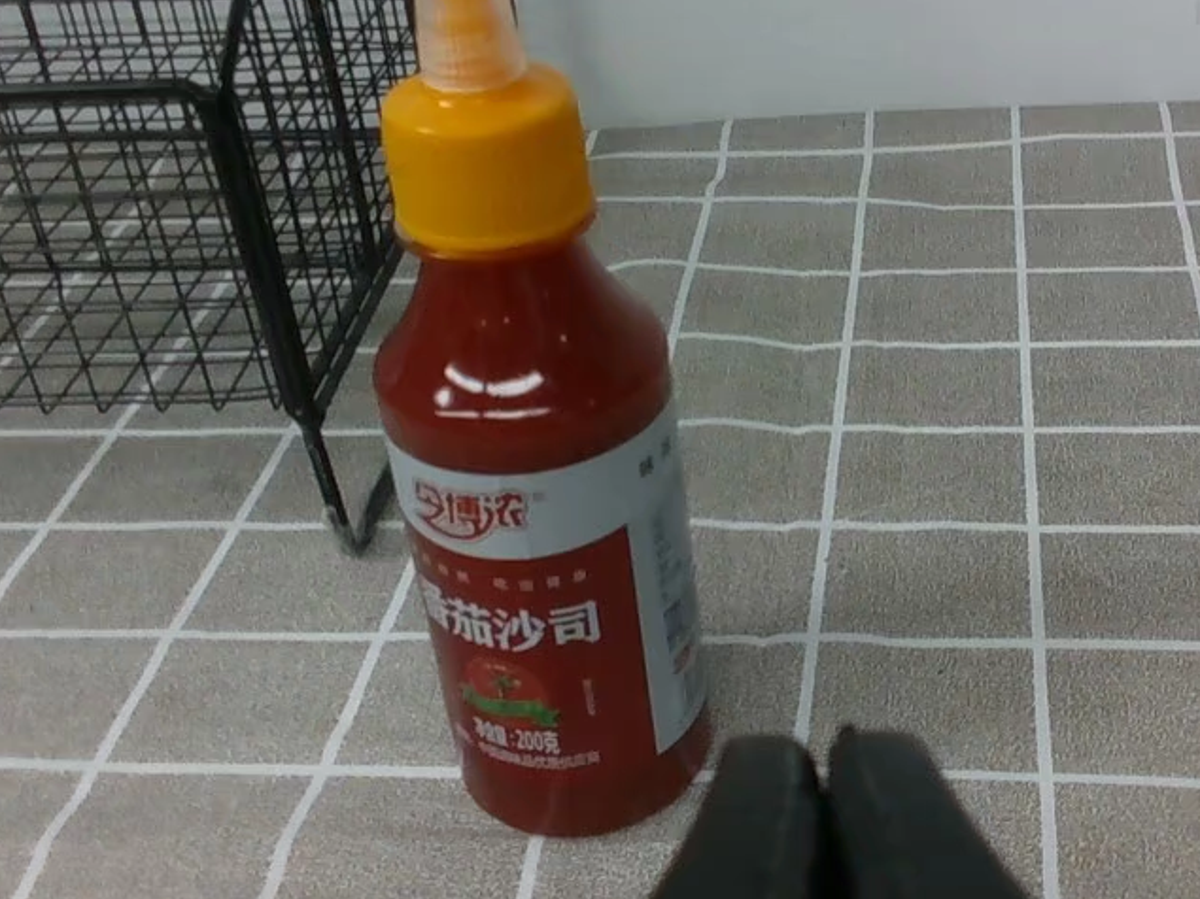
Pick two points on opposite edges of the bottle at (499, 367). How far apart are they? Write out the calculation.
True size: about 4.9 cm
Edges: (377, 393), (664, 334)
Apparent size = sqrt((664 - 377)^2 + (393 - 334)^2) = 293 px
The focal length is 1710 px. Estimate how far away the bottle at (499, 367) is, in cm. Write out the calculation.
Depth = focal length * true size / apparent size = 1710 * 4.9 / 293 = 28.6 cm
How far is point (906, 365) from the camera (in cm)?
45.7
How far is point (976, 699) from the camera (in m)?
0.351
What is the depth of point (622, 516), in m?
0.291
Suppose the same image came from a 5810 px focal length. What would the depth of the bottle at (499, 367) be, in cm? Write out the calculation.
Depth = focal length * true size / apparent size = 5810 * 4.9 / 293 = 97.2 cm
